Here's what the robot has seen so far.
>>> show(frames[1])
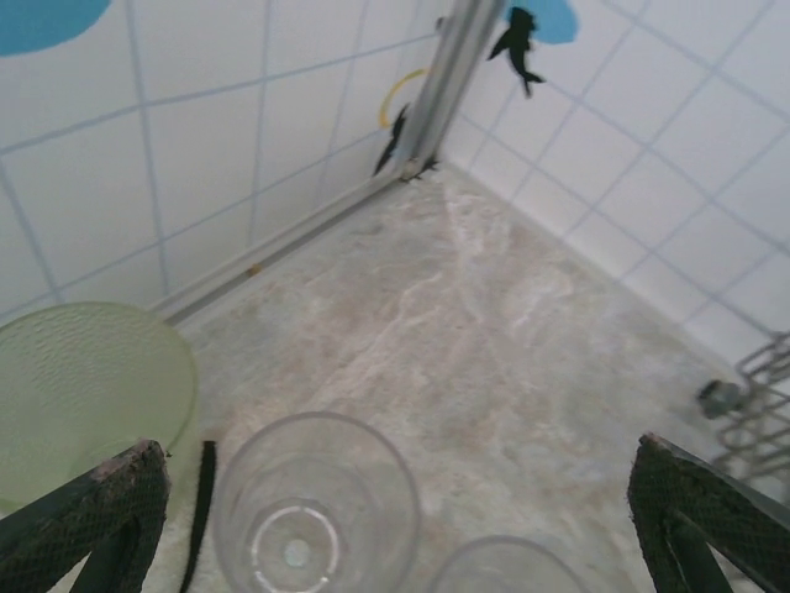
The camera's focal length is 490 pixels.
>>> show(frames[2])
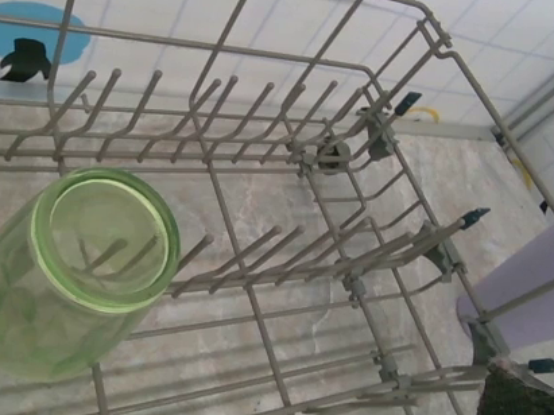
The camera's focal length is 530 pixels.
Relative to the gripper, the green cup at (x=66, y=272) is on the left.
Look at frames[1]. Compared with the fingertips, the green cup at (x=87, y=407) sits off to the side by 137mm to the left.
